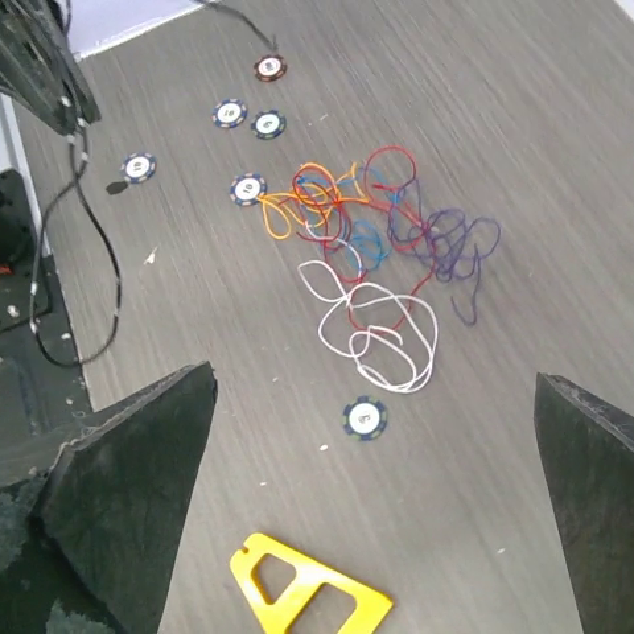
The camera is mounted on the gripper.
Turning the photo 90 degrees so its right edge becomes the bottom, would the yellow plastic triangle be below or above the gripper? above
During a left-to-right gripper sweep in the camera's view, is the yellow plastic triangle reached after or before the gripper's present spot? before
